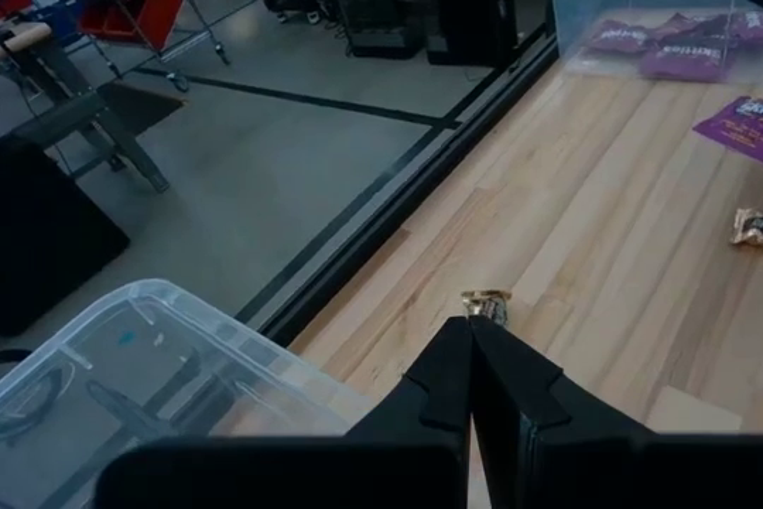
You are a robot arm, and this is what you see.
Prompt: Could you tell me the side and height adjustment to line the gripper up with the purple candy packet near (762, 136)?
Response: Move the gripper 281mm right and 21mm up.

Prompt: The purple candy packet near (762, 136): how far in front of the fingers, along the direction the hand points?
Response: The purple candy packet near (762, 136): 304mm.

